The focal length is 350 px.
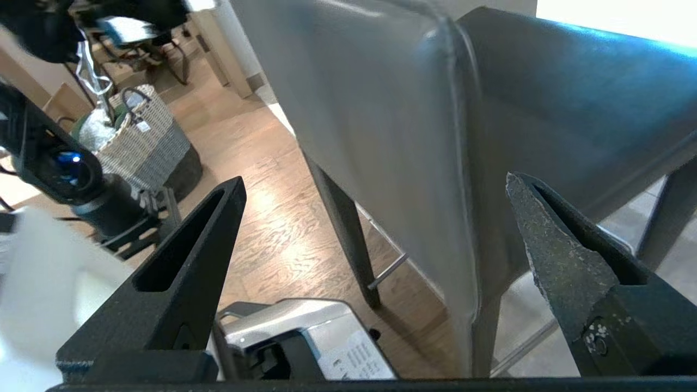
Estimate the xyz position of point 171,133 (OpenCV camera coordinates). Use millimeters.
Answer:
(-700, -255, 1363)

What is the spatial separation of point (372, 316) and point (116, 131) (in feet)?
3.51

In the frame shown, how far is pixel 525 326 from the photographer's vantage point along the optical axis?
786 millimetres

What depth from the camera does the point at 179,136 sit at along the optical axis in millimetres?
1409

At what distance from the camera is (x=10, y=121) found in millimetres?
432

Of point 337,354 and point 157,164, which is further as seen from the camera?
point 157,164

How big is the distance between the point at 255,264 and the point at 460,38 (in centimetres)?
105.8

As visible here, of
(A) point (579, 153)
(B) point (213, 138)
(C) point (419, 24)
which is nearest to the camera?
(C) point (419, 24)

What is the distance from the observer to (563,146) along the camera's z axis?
36.5cm

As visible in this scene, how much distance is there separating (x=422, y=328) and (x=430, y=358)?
0.07m

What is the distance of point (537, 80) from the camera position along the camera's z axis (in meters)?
0.45

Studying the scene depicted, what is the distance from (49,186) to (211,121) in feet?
5.05

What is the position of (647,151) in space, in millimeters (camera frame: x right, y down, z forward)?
(300, -47, 346)

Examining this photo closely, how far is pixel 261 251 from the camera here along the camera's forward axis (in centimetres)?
115.6

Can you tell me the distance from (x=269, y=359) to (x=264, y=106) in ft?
4.67

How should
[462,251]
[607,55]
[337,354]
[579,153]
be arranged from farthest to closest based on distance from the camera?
[337,354] > [607,55] > [579,153] > [462,251]

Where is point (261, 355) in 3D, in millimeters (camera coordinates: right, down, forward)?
(-171, 304, 668)

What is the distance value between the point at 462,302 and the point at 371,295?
22.31 inches

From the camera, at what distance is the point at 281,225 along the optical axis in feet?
3.97

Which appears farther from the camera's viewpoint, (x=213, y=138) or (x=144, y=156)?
(x=213, y=138)

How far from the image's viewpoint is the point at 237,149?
5.316ft

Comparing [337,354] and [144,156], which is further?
[144,156]

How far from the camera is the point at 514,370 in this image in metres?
0.74
